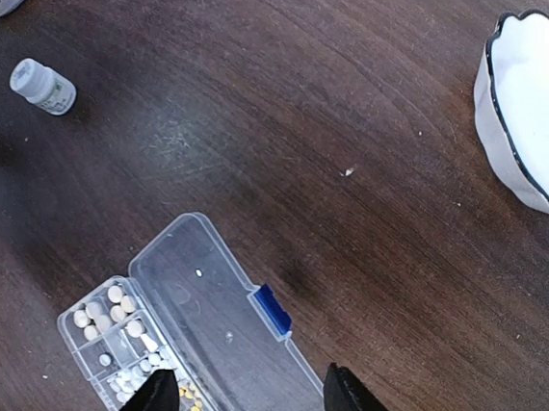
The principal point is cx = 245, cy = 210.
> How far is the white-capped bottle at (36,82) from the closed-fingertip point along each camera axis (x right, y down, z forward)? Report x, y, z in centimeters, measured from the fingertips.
(-14.5, -14.2, 8.9)
